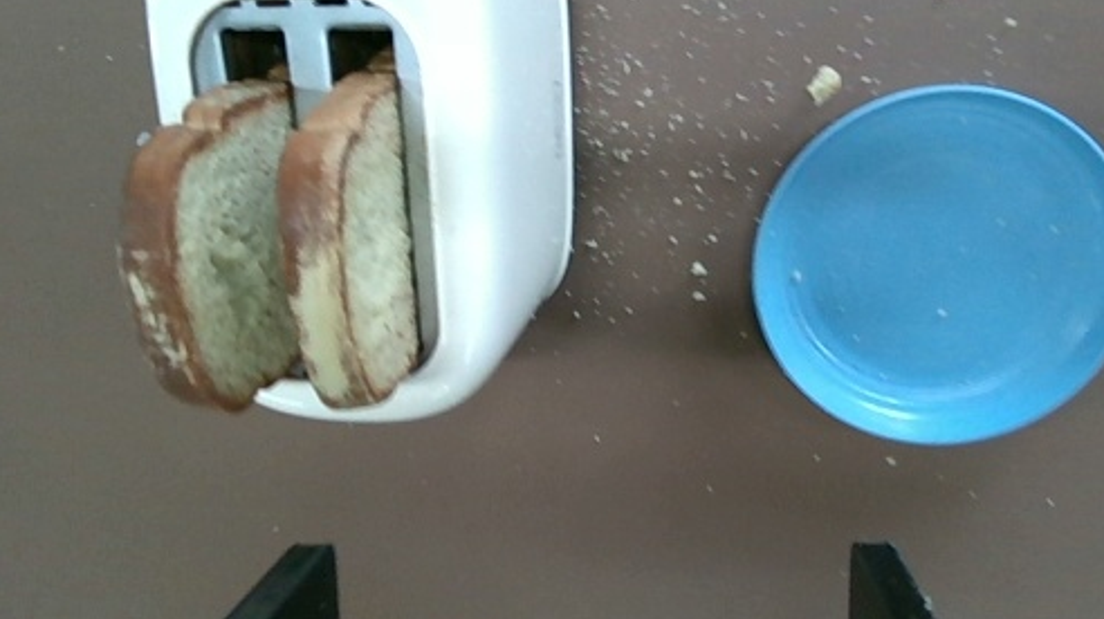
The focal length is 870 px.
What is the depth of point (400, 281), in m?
0.32
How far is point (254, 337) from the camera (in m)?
0.32
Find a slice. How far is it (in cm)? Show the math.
Position in the image: (203, 270)
Edges: (201, 96), (210, 403)
Size in pixels = sqrt((210 - 201)^2 + (403 - 96)^2) = 307 px
Real size ≈ 10.4 cm
Distance = focal length * real size / size in pixels = 870 * 10.4 / 307 = 29.5 cm
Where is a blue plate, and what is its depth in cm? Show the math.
Position in the image: (950, 247)
Edges: (948, 86), (948, 442)
Size in pixels = 442 - 86 = 356 px
Real size ≈ 19.6 cm
Distance = focal length * real size / size in pixels = 870 * 19.6 / 356 = 47.9 cm
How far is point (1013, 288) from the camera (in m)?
0.47
